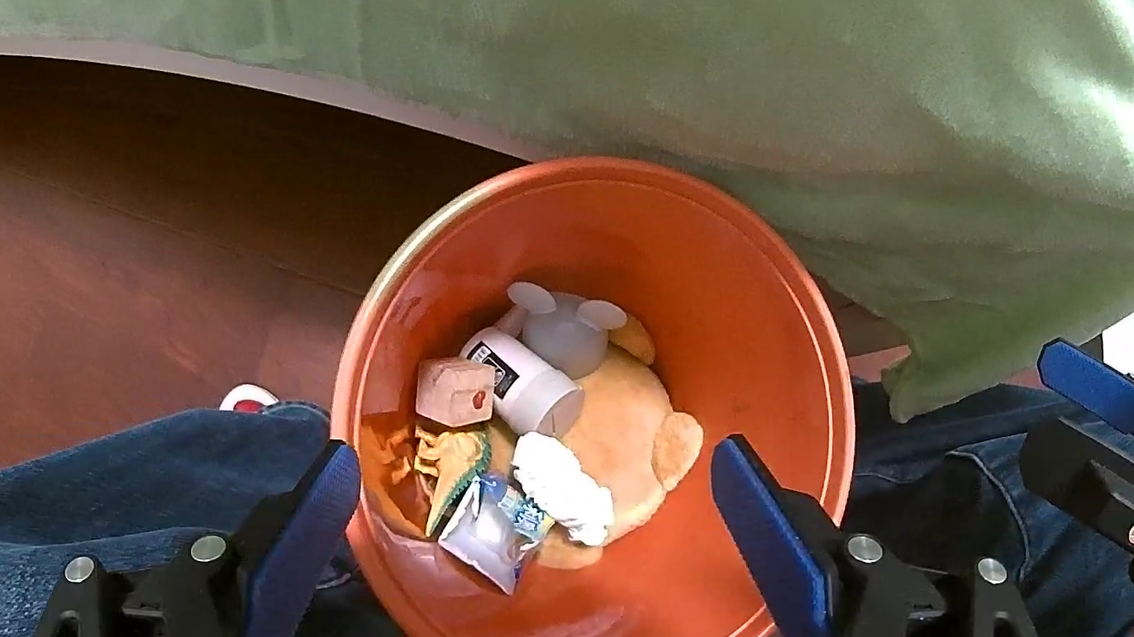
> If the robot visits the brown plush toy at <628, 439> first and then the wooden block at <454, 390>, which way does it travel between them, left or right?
Left.
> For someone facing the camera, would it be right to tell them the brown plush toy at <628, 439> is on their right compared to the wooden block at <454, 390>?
No.
